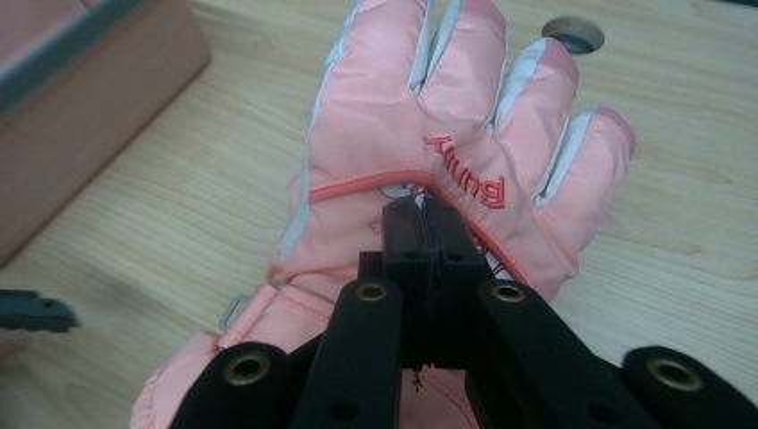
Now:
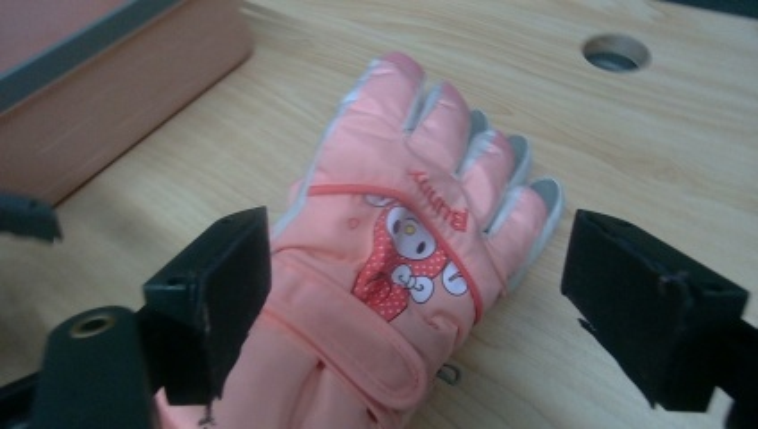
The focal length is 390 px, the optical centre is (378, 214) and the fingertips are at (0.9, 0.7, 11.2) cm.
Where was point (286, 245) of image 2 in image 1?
[298, 271]
